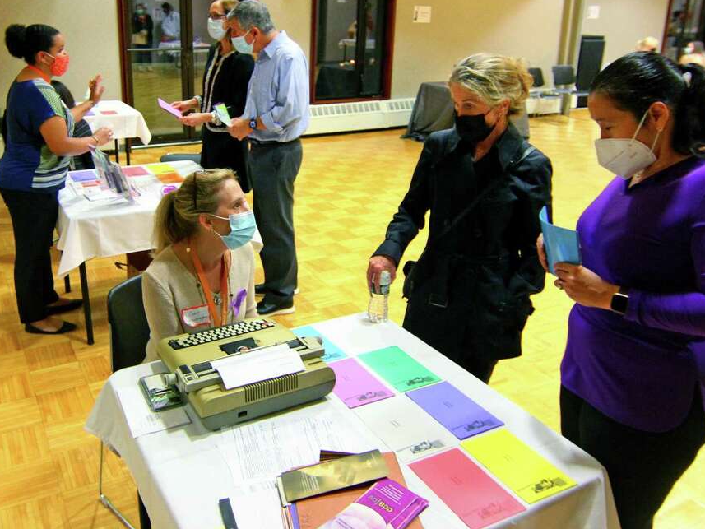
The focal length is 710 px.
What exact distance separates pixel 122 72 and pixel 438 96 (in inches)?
156

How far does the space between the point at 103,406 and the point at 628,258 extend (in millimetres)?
1439

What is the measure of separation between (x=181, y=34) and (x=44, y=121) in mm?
5324

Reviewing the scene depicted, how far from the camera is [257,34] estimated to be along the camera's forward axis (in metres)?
3.95

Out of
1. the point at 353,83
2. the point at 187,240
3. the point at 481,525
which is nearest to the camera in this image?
the point at 481,525

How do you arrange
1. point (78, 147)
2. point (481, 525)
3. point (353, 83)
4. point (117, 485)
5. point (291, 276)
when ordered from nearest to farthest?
point (481, 525) → point (117, 485) → point (78, 147) → point (291, 276) → point (353, 83)

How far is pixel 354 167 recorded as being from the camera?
8.00 meters

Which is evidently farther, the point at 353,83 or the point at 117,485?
the point at 353,83

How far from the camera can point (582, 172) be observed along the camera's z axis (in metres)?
7.97

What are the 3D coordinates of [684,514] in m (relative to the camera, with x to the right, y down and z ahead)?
(1.24, 0.94, 2.65)

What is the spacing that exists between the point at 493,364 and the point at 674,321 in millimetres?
943

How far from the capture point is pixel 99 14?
7804 millimetres

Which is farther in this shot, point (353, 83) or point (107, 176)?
point (353, 83)

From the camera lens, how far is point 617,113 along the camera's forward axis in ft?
5.18

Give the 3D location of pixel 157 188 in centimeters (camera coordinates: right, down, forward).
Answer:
(-110, -43, 400)

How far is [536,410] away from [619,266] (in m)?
1.80

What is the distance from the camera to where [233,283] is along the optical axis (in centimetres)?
240

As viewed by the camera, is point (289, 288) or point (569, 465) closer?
point (569, 465)

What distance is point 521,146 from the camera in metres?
2.15

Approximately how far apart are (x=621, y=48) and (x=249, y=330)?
41.5ft

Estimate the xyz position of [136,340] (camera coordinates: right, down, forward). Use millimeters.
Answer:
(-748, 261, 2466)

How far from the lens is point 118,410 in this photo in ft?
6.11

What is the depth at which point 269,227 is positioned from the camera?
419 cm
